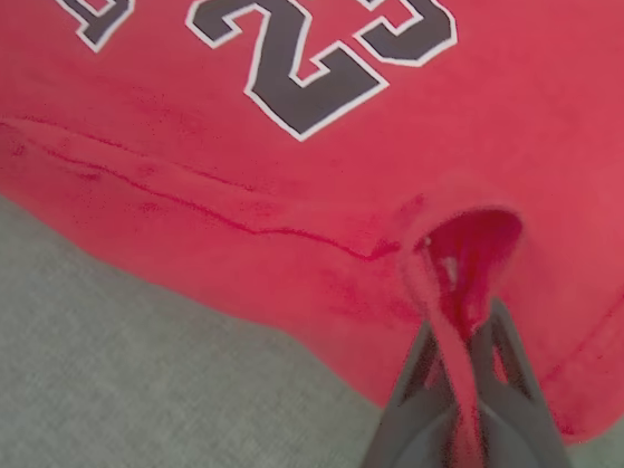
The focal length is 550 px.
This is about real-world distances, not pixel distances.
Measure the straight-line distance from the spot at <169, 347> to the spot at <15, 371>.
around 4.6 cm

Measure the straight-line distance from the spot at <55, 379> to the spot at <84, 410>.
around 1.4 cm

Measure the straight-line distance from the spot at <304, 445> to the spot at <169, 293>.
around 6.7 cm

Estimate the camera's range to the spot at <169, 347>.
around 18.9 cm

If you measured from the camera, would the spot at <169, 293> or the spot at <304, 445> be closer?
the spot at <304, 445>

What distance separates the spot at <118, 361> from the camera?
around 19.0 cm

